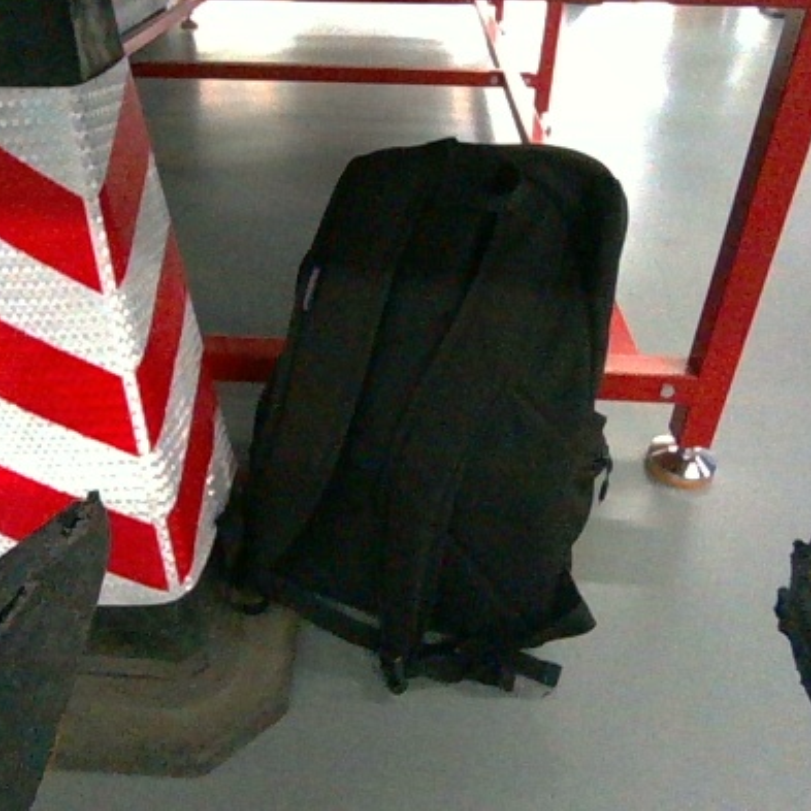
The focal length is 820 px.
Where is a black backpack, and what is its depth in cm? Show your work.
Pixel: (434, 397)
Edge pixels: (398, 690), (456, 140)
Size in the image = √((456 - 398)² + (690 - 140)²) = 553 px
True size ≈ 47.3 cm
Distance from the camera = focal length · true size / size in the image = 820 · 47.3 / 553 = 70.1 cm
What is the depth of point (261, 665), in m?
0.72
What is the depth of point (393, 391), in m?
0.68
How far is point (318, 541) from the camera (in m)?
0.74
